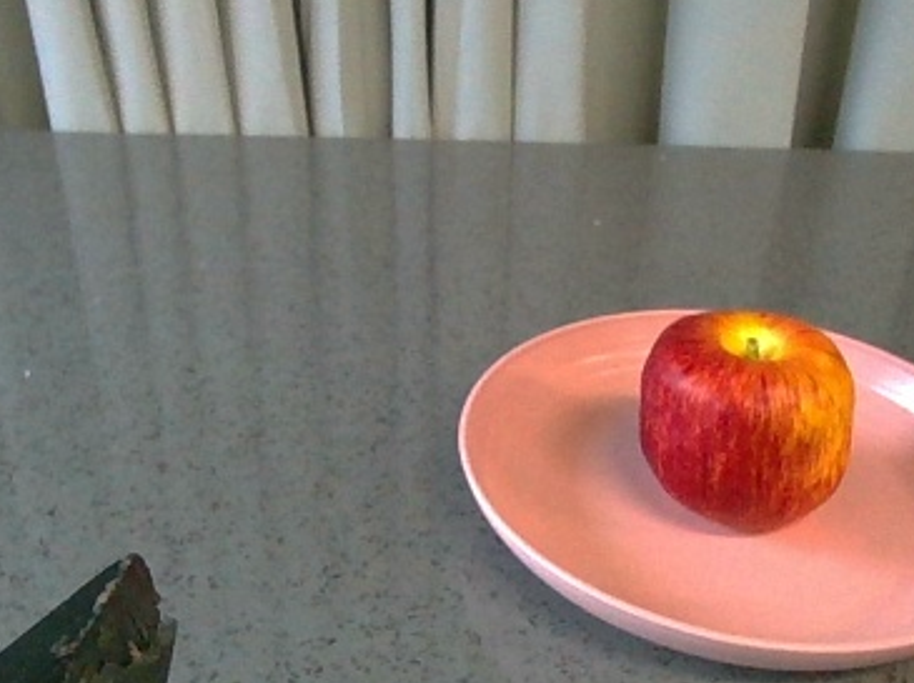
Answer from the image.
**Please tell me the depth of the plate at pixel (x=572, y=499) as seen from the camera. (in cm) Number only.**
35.0

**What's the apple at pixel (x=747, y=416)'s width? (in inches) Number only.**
2.6

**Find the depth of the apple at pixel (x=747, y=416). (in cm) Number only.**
30.4

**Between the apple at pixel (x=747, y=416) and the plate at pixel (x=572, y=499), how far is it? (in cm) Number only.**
7.4

